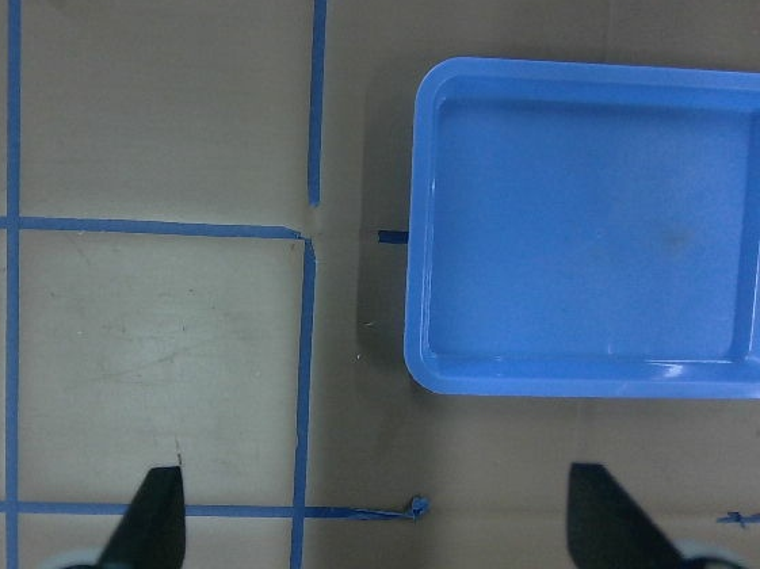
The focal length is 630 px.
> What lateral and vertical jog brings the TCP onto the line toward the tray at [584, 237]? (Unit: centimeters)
Slide 20.1 centimeters right and 2.6 centimeters up.
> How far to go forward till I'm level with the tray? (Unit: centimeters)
Approximately 37.1 centimeters.
